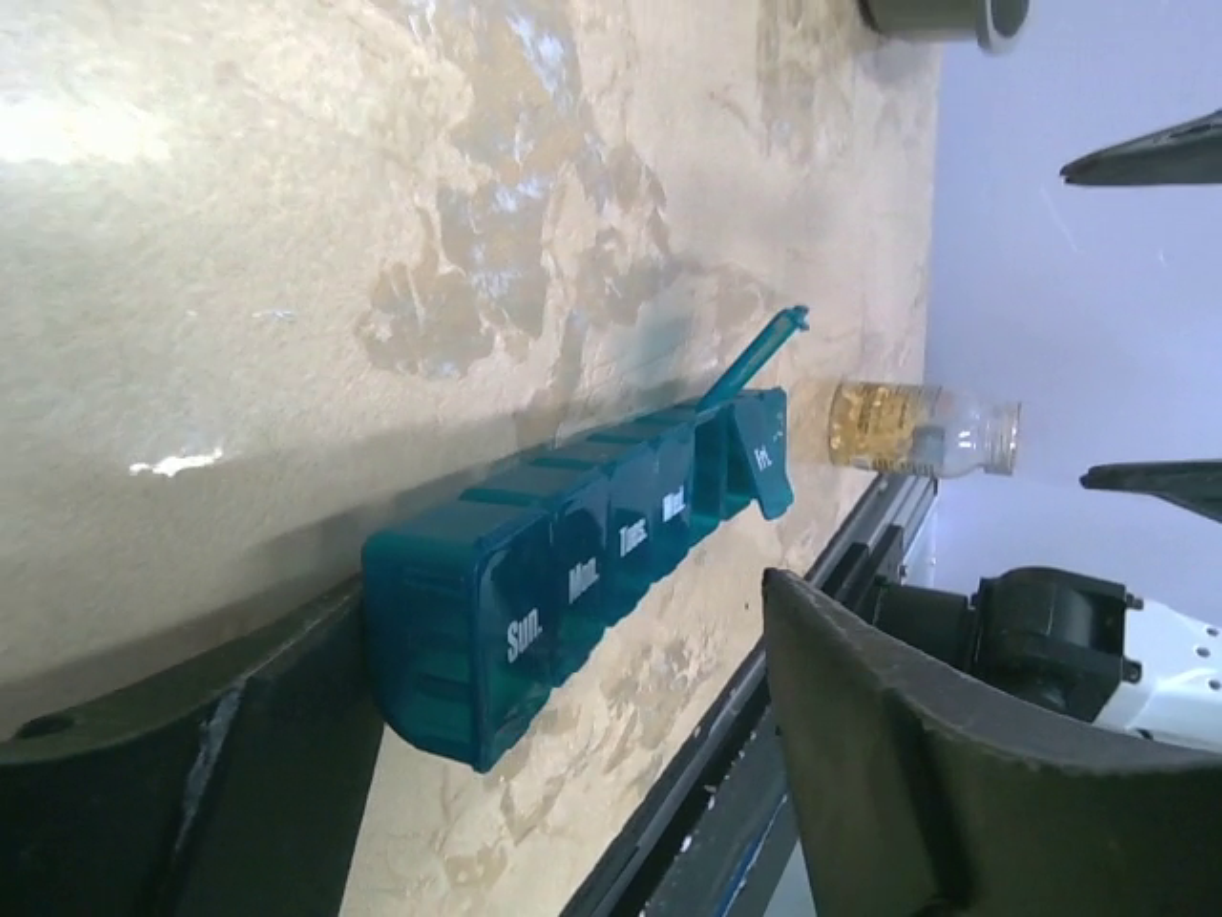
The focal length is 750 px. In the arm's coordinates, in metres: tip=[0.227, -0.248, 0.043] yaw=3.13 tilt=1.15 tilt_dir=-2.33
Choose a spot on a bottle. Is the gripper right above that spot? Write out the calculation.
Bottle: pixel (930, 430)
Where the gripper would land: (582, 587)
Gap right in the image ≈ 0.303 m
Gap up in the image ≈ 0.016 m
Image right, in the arm's axes = (cos(yaw), sin(yaw)) = (cos(3.13), sin(3.13)) = (-1.000, 0.012)
Image up, in the arm's axes = (-sin(yaw), cos(yaw)) = (-0.012, -1.000)
Move = gap right × image right + gap up × image up = 0.303 × (-1.000, 0.012) + 0.016 × (-0.012, -1.000) = (-0.303, -0.012) m
New position = tip + move = (0.227, -0.248) + (-0.303, -0.012) = (-0.076, -0.260) m
Length of the move = √((-0.303)² + (-0.012)²) = 0.303 m
Lined up (within 0.02 m)? 0.303 ≥ 0.02, so no
